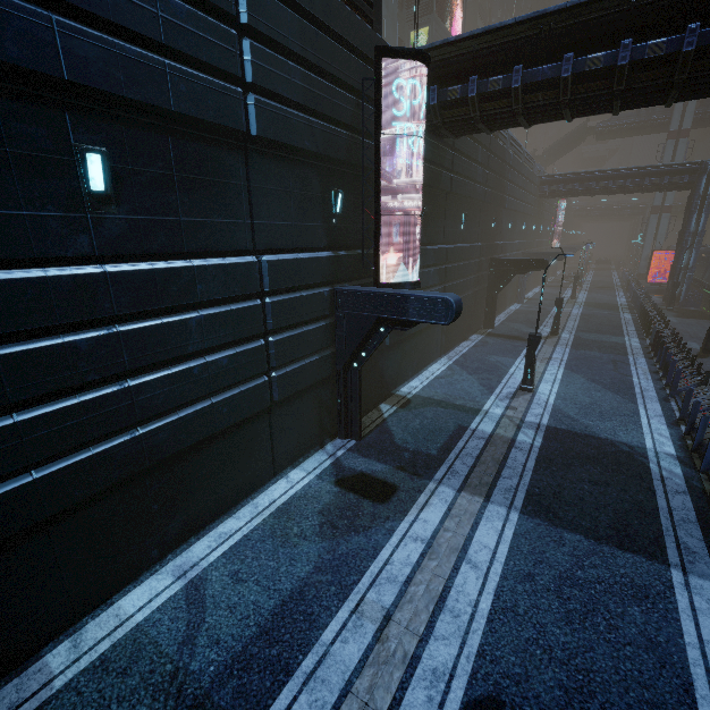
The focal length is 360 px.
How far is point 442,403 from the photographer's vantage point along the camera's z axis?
14468 mm

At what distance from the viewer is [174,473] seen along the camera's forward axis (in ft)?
24.3

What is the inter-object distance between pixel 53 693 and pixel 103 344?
5.15 meters

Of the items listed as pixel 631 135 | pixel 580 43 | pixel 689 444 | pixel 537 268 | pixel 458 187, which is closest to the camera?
pixel 580 43

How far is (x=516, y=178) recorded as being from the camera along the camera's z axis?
27.7 meters

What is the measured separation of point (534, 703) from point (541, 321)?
1064 inches

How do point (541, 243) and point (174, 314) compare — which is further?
point (541, 243)

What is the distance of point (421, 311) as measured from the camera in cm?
921

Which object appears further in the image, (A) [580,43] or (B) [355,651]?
(A) [580,43]

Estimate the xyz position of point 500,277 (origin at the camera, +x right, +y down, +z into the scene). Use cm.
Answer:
(994, -530, 2465)

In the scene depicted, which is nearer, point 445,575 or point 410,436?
point 445,575

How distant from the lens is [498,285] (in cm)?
2500

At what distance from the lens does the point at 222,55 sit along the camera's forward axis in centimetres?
662

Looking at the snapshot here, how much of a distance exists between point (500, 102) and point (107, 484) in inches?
578

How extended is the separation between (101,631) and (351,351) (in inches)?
308

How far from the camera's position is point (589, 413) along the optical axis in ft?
44.3

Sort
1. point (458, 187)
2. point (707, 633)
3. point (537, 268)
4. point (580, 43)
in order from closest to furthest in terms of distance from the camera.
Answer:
point (707, 633)
point (580, 43)
point (458, 187)
point (537, 268)

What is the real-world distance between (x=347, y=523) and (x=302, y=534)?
3.47 feet

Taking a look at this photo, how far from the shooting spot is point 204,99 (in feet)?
21.2

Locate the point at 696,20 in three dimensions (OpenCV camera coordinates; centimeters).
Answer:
(841, -821, 884)

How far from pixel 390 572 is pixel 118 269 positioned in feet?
24.1

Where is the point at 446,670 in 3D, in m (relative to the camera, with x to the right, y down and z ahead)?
(1.39, 4.82, 5.55)

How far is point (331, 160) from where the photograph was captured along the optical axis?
381 inches
